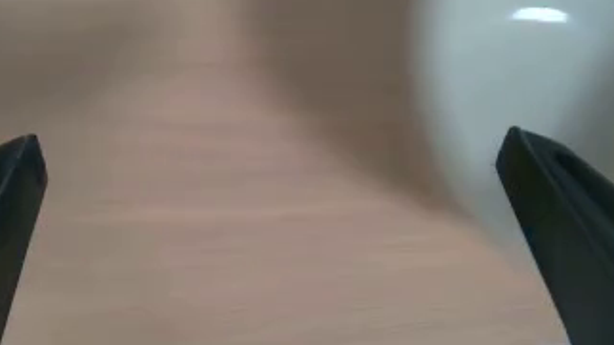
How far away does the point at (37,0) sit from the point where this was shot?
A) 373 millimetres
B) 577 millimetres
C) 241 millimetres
C) 241 millimetres
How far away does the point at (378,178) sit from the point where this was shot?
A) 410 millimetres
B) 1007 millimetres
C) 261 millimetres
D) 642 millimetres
C) 261 millimetres
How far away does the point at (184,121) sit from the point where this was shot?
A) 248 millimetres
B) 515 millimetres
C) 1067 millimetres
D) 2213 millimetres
A) 248 millimetres
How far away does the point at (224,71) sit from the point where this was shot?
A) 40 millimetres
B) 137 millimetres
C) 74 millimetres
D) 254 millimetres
D) 254 millimetres
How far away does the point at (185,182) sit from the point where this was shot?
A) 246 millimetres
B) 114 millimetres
A) 246 millimetres
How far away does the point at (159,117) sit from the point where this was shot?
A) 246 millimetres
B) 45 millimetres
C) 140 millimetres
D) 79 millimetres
A) 246 millimetres
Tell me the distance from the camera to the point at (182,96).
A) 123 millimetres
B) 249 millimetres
B) 249 millimetres
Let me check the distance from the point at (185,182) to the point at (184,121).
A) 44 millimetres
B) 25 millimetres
B) 25 millimetres
